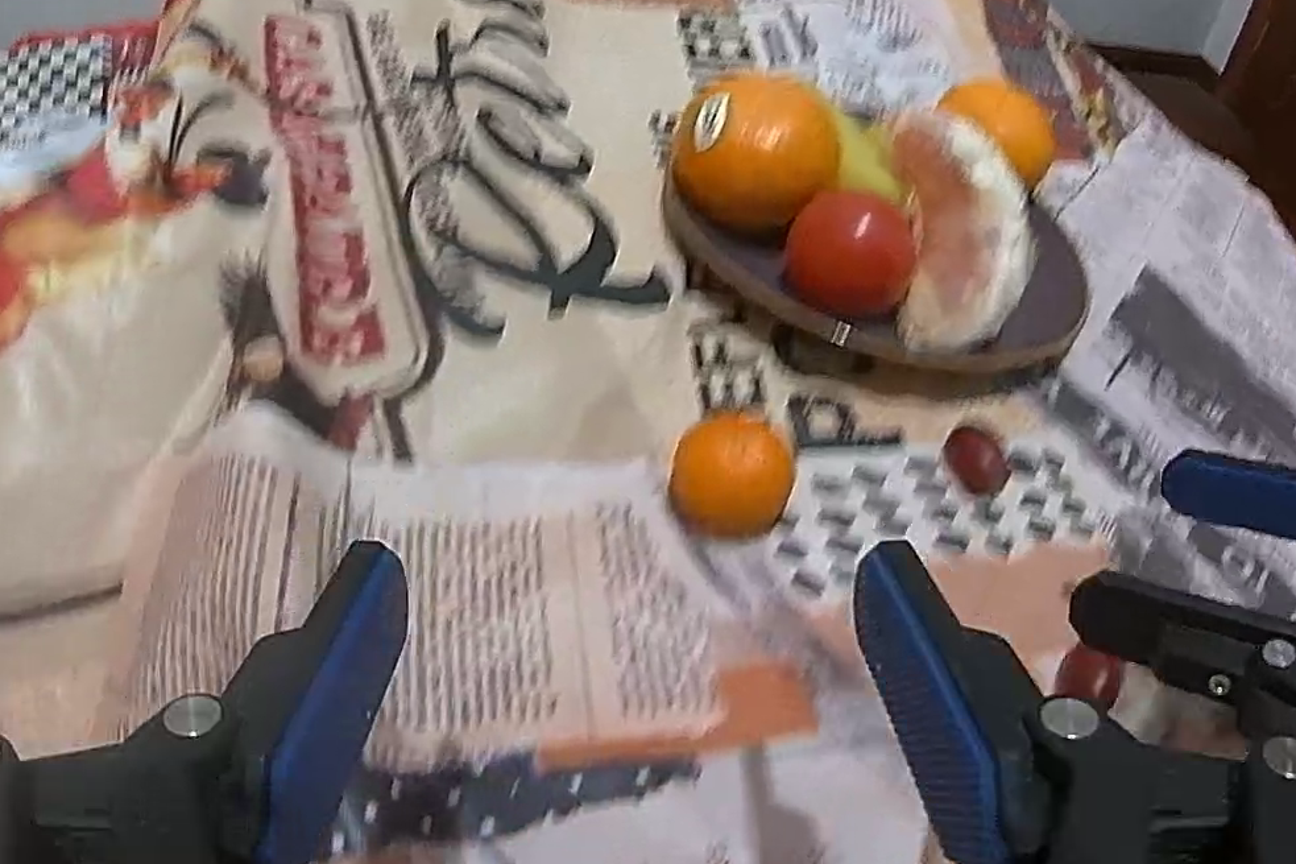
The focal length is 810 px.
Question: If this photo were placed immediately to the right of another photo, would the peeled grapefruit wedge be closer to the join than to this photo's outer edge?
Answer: No

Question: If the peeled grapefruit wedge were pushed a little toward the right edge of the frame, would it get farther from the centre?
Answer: Yes

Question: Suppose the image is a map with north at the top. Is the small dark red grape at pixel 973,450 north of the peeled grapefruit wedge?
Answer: No

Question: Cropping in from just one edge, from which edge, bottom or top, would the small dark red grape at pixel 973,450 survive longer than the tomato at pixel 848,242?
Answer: Top

